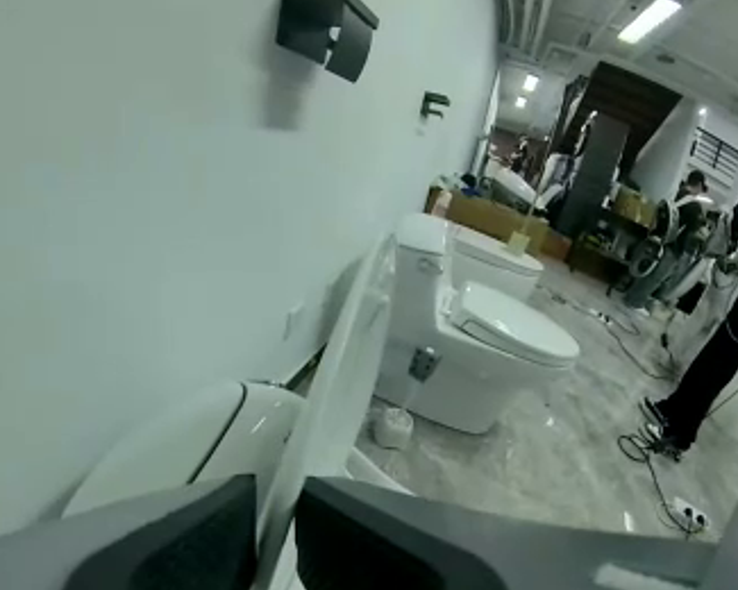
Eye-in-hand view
Operator: quick q: pixel [439, 257] under 140 cm from the cam? Reply YES or NO.
Robot: YES
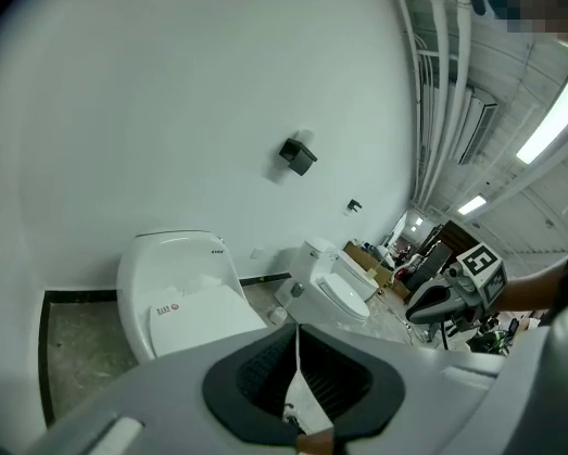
Operator: quick q: pixel [169, 310] under 21 cm from the cam? Reply YES or NO.
Robot: NO
